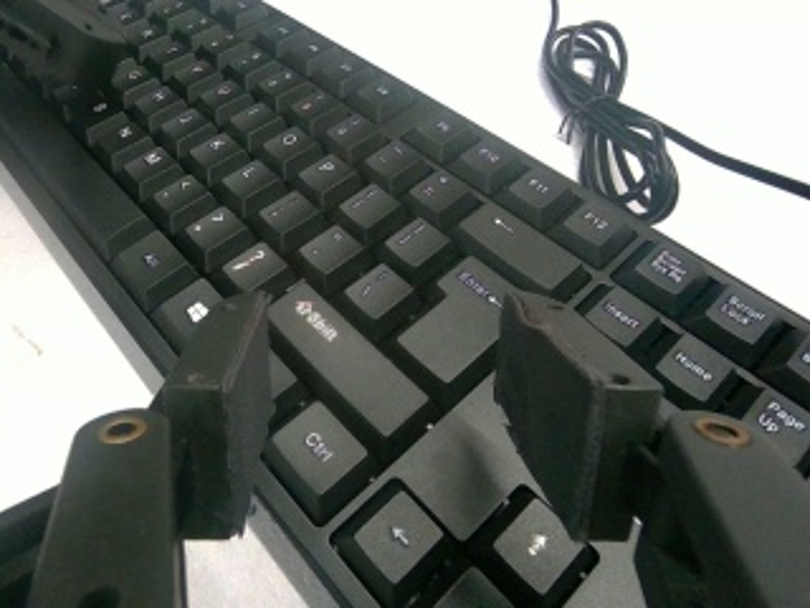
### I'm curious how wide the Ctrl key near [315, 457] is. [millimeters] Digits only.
18

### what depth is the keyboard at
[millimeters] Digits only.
170

